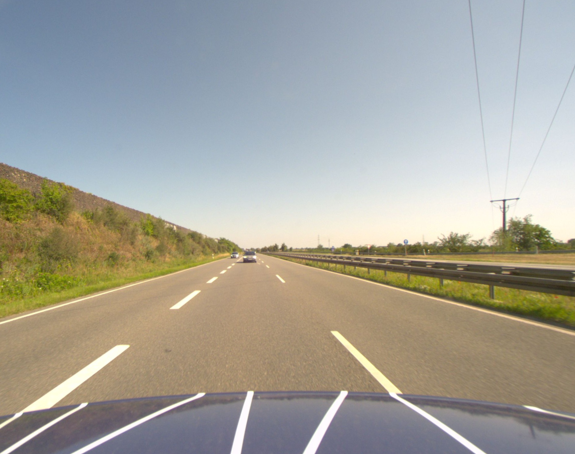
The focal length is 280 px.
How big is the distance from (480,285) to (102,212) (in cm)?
2695

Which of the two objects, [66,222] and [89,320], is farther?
[66,222]

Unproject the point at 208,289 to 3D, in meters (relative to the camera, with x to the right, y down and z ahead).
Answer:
(-3.53, 2.77, 11.59)

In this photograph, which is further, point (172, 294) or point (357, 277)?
point (357, 277)

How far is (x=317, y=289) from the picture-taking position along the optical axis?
37.4 ft

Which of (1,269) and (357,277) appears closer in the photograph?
(1,269)

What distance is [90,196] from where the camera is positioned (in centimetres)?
2386

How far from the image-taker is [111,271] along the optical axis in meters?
17.8

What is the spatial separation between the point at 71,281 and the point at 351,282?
1411 cm

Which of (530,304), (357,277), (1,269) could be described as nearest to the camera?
(530,304)

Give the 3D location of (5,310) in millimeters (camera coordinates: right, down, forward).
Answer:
(-8481, 2478, 7006)

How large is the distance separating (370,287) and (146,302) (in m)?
8.70

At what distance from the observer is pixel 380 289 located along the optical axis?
11089mm

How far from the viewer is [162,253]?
30.4 meters

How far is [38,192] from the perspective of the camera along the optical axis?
17532 millimetres

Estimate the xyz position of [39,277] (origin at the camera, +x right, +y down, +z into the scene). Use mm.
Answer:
(-11422, 2277, 11090)

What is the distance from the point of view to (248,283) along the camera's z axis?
13242mm

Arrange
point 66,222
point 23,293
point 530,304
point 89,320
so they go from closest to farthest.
point 89,320
point 530,304
point 23,293
point 66,222

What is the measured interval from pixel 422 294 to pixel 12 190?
20.1 metres

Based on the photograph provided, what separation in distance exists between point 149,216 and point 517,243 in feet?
221

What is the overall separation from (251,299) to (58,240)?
1240cm

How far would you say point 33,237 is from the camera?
13799mm

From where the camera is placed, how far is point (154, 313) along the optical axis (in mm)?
7168
